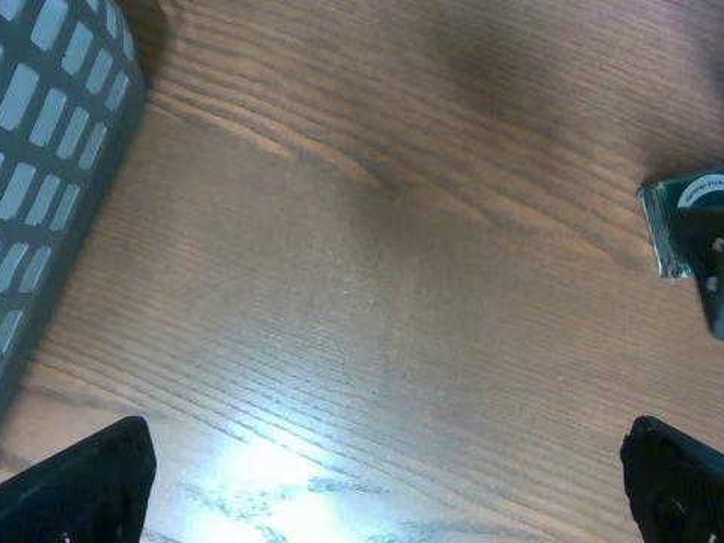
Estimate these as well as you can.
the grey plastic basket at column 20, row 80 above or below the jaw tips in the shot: above
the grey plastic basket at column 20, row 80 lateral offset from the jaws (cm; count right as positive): -14.5
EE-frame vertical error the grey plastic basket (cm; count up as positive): +5.6
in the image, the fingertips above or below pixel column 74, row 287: below
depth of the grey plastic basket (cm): 19.5
